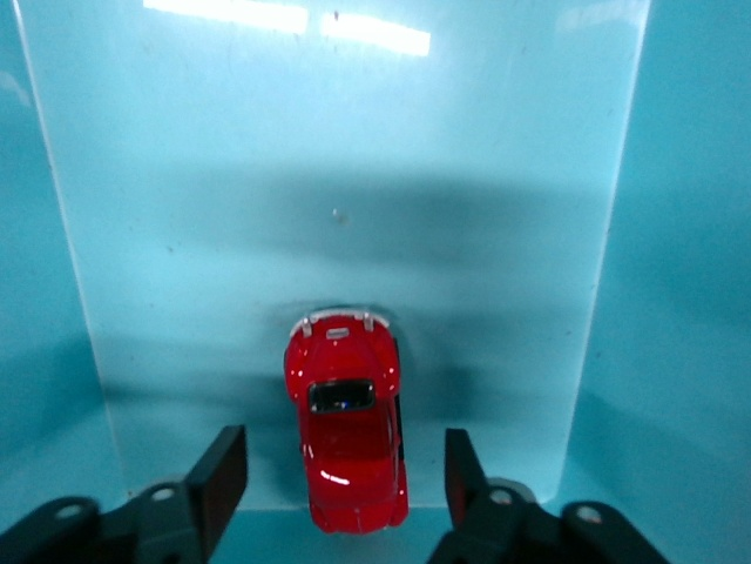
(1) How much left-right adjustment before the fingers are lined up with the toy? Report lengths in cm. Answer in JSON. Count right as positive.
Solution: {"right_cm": -0.1}
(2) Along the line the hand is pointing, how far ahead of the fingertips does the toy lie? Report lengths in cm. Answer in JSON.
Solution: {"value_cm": 1.3}
